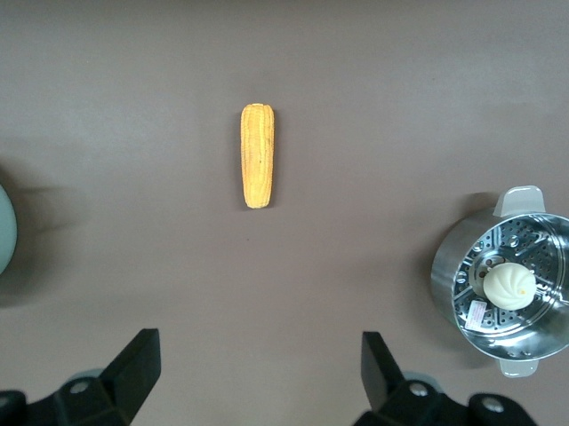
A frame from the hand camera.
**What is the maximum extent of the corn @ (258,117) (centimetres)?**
I make the corn @ (258,117) about 15.2 centimetres.

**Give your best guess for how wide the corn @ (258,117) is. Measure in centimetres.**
Close to 4.6 centimetres.

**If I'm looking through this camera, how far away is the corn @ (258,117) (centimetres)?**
49.3 centimetres.

